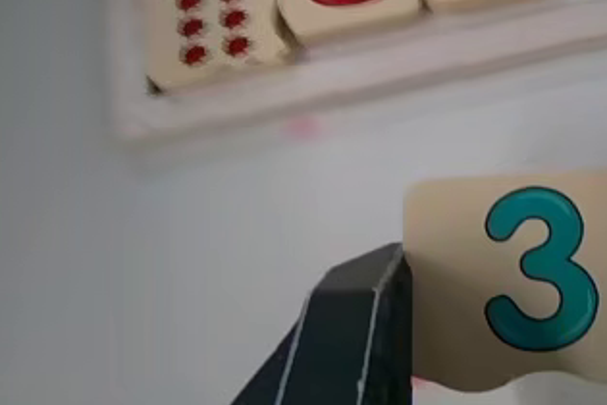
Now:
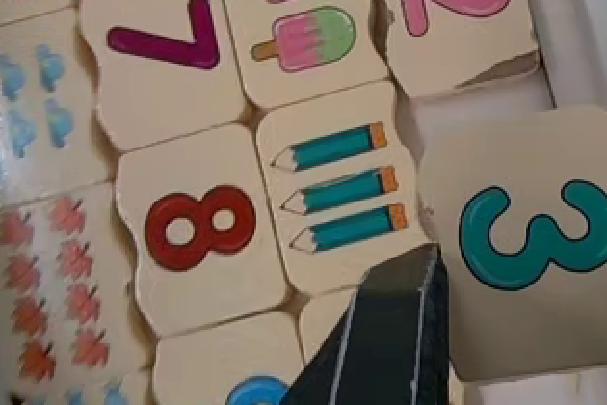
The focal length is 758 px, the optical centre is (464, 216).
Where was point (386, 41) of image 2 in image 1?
out of view
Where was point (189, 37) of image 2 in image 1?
out of view
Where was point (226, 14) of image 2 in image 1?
out of view
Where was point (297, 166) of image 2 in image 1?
out of view
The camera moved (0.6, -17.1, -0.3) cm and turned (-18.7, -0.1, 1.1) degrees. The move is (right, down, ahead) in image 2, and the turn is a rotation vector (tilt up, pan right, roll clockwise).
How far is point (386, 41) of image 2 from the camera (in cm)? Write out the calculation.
In image 1: out of view, so can't triangulate
Depth by eye: about 13.9 cm
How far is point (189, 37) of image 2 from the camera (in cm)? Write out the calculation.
In image 1: out of view, so can't triangulate
Depth by eye: about 14.2 cm
